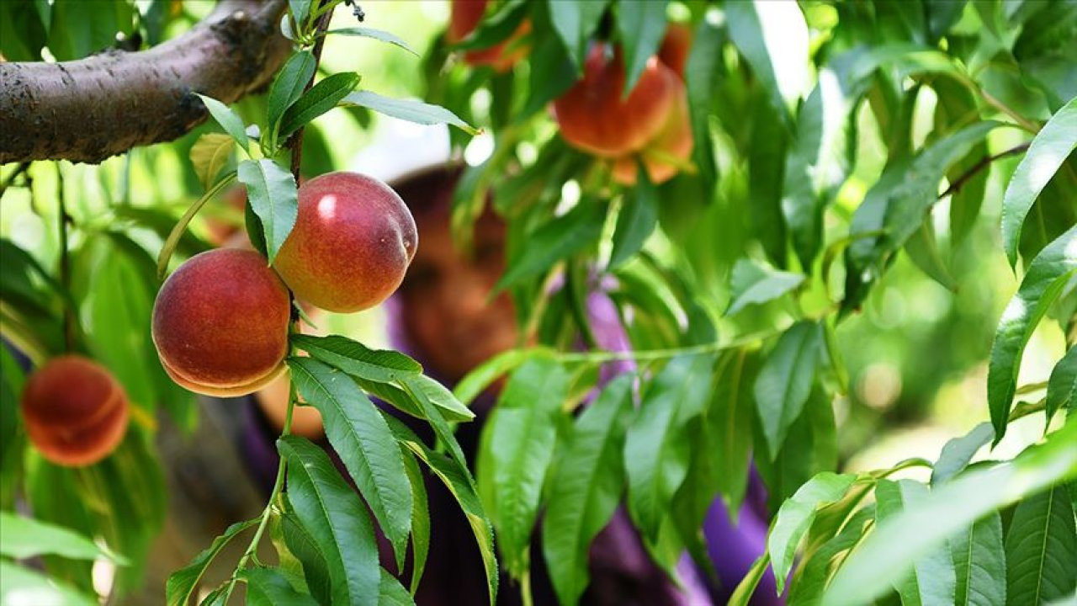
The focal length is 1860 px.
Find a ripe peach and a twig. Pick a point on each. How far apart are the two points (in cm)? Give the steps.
Ripe peach: pixel (222, 322), depth ≈ 83.6 cm
Twig: pixel (311, 82), depth ≈ 85.3 cm
Gap across the image ≈ 11.7 cm
Depth gap = 85.3 − 83.6 = 1.7 cm
Straight-line distance = √(gap across the image² + depth gap²) = √(11.7² + 1.7²) = 11.8 cm
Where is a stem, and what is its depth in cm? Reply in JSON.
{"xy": [65, 261], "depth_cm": 114.6}
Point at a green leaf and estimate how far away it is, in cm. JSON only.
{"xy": [519, 454], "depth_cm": 106.3}
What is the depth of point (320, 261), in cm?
84.5
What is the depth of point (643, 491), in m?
1.043
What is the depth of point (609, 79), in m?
1.223
